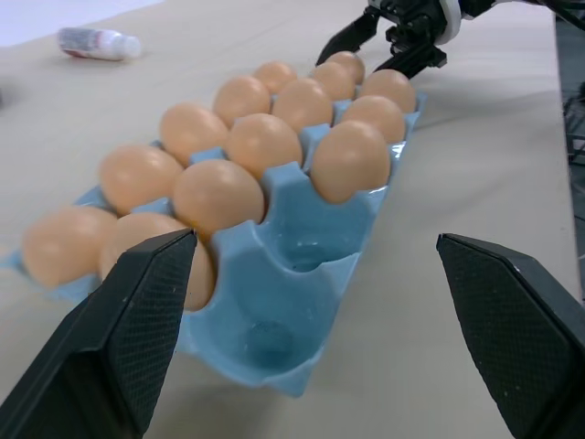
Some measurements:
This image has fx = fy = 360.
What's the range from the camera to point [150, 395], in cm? 7.1
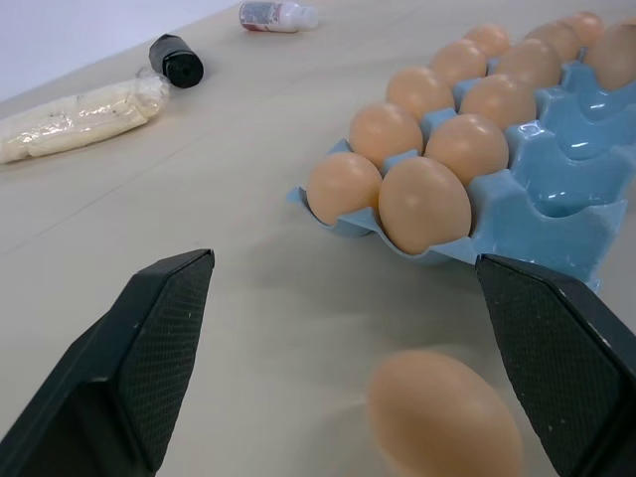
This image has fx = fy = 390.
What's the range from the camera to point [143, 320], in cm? 6.4
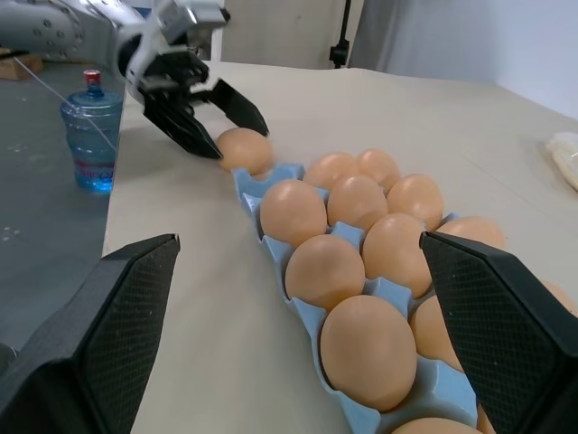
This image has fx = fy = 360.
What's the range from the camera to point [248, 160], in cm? 31.4
